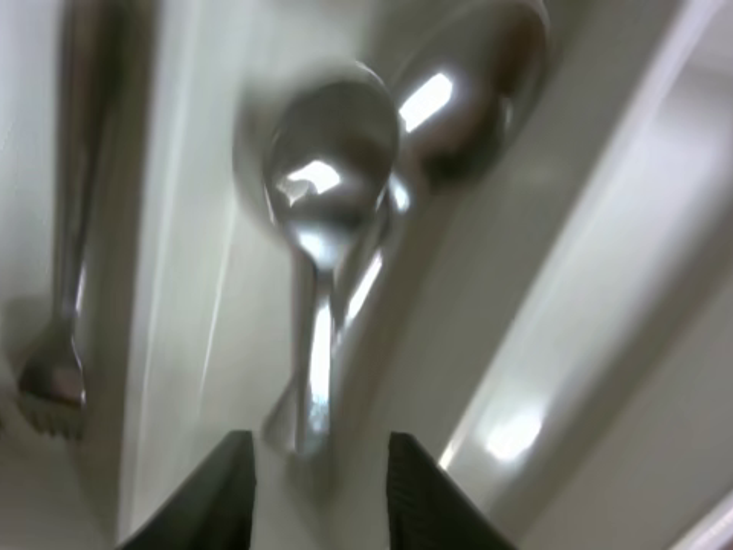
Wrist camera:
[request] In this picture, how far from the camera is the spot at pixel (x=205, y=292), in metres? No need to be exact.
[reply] approx. 0.18 m
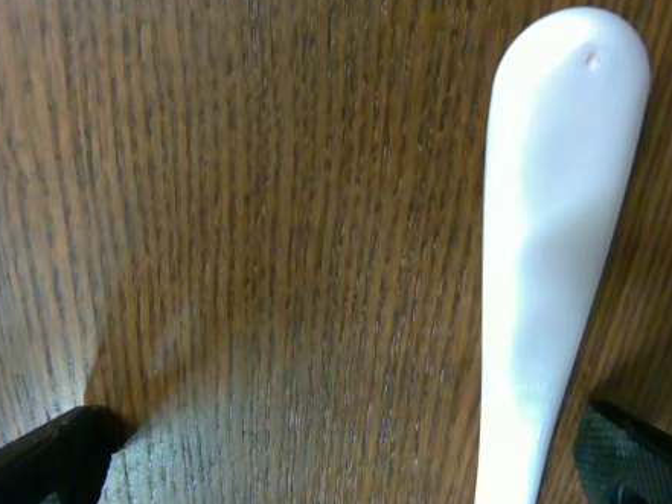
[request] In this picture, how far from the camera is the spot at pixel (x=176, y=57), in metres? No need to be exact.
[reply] approx. 0.07 m
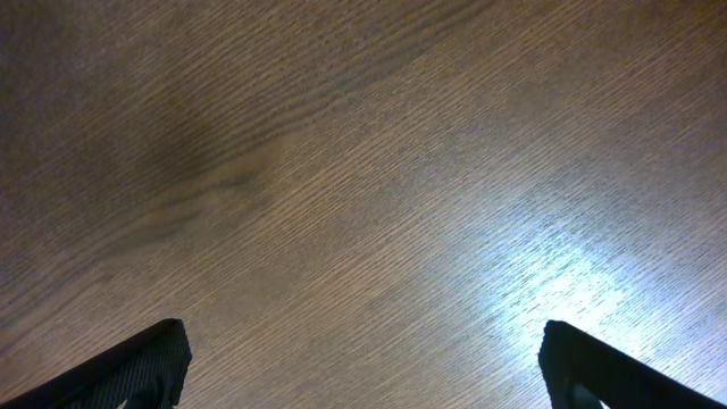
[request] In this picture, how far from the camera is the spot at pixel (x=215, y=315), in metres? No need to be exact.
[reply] approx. 0.21 m
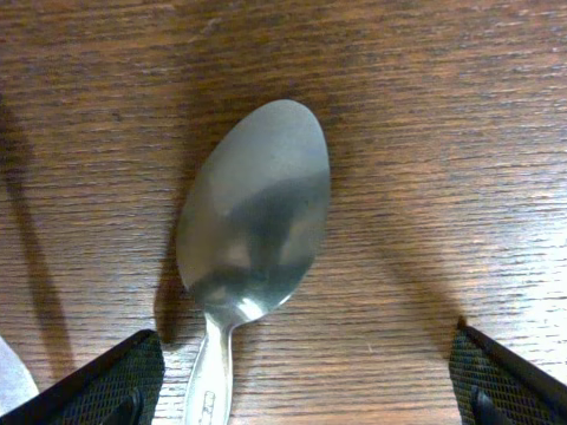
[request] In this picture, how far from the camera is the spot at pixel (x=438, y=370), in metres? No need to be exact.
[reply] approx. 0.10 m
